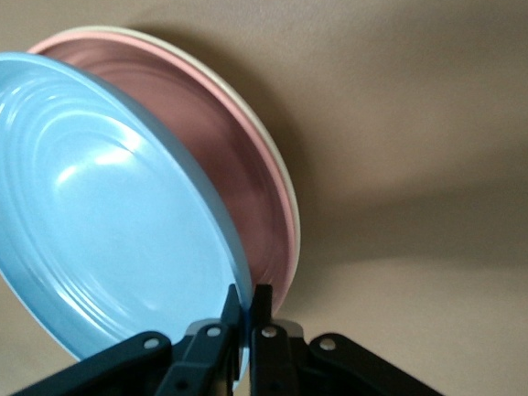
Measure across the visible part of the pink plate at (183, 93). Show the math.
True size ≈ 15.5 cm
Opposite edges: (90, 27), (298, 247)
Size in the image = √((298 - 90)² + (247 - 27)²) = 303 px
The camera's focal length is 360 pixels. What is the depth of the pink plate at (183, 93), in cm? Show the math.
Distance from the camera = focal length × true size / size in the image = 360 × 15.5 / 303 = 18.4 cm
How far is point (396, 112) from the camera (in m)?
0.162
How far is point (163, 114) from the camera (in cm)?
19.2
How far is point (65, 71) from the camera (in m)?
0.136
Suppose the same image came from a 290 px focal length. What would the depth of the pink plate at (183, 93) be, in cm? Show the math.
Distance from the camera = focal length × true size / size in the image = 290 × 15.5 / 303 = 14.8 cm
